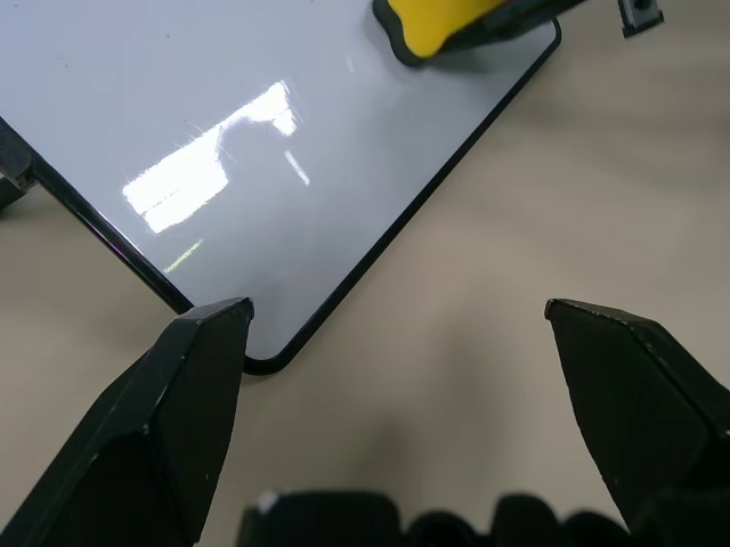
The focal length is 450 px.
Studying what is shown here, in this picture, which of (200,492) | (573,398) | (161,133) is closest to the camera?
(200,492)

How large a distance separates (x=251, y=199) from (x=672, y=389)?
122mm

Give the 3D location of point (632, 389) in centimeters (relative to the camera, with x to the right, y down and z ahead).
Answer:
(4.3, 1.8, 7.2)

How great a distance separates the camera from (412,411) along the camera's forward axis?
0.460ft

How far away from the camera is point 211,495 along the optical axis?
0.251 ft

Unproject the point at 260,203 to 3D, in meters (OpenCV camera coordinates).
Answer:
(-0.034, -0.024, 0.148)

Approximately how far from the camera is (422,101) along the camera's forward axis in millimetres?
192

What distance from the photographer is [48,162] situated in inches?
4.58

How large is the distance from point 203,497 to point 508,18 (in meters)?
0.183

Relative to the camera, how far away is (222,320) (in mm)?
86

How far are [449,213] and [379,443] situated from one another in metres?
0.099

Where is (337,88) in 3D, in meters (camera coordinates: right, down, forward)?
(-0.011, -0.071, 0.170)

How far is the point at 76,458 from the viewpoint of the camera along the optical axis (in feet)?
0.181

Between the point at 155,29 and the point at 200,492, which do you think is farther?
the point at 155,29

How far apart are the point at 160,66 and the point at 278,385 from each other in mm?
105

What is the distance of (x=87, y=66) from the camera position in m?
0.125

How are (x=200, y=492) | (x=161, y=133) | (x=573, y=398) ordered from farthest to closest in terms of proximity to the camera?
1. (x=161, y=133)
2. (x=573, y=398)
3. (x=200, y=492)

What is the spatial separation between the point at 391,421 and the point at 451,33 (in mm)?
148

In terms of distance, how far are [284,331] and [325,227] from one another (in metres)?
0.040

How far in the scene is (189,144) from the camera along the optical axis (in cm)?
13.8

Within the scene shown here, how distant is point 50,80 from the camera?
119 mm

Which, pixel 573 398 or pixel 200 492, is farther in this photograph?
pixel 573 398
